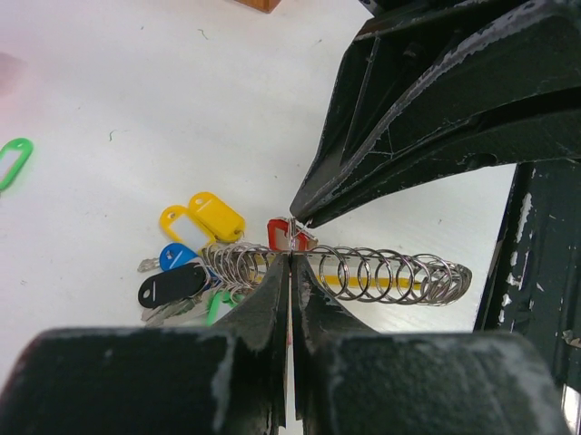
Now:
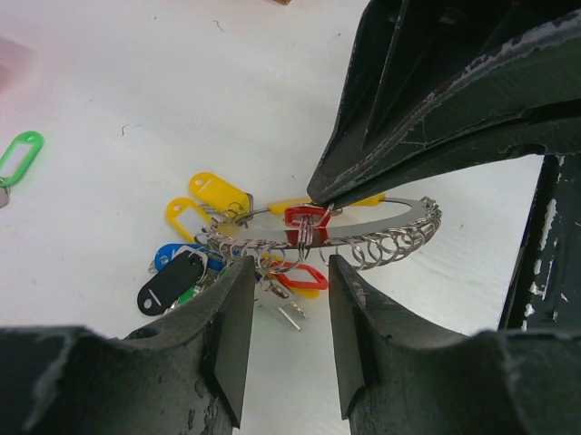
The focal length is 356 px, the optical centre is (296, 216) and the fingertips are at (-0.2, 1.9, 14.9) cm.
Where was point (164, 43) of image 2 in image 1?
[150, 51]
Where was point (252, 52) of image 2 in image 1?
[236, 58]
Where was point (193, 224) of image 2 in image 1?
[187, 231]
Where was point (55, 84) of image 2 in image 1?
[44, 93]
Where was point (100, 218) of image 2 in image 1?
[89, 221]
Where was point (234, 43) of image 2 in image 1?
[219, 50]
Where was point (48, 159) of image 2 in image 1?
[37, 165]
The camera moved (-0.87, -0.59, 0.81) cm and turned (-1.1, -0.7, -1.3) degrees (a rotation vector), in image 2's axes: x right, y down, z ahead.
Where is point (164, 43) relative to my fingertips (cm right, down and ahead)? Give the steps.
Match in image 1: (150, 51)
Lens distortion: small
Corrected for the turn = (150, 51) rotated by (1.1, 0.7, 1.3) degrees = (158, 40)
Parallax in x = 158 - 164 = -6 px, too small to triangulate
Depth by eye ≈ 31.2 cm
Right of the camera ≈ -11.7 cm
Down from the camera ≈ -15.5 cm
Offset = (right, down, depth) - fingertips = (-11.7, -15.5, 31.2) - (-0.2, 1.9, 14.9) = (-11.5, -17.4, 16.3) cm
Is that point where the fingertips would close? no
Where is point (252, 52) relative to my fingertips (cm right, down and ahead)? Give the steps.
Match in image 1: (236, 58)
Lens distortion: small
Corrected for the turn = (236, 58) rotated by (1.1, 0.7, 1.3) degrees = (244, 49)
Parallax in x = 244 - 252 = -8 px, too small to triangulate
Depth by eye ≈ 31.4 cm
Right of the camera ≈ -3.9 cm
Down from the camera ≈ -14.7 cm
Offset = (right, down, depth) - fingertips = (-3.9, -14.7, 31.4) - (-0.2, 1.9, 14.9) = (-3.7, -16.6, 16.5) cm
Is that point where the fingertips would close? no
